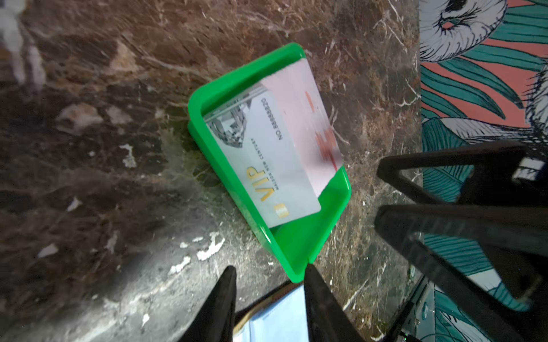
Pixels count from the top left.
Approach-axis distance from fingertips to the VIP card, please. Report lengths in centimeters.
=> Estimated 5.1 centimetres.
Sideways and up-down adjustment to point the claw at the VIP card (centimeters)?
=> The offset is 0.1 centimetres to the right and 3.5 centimetres up.
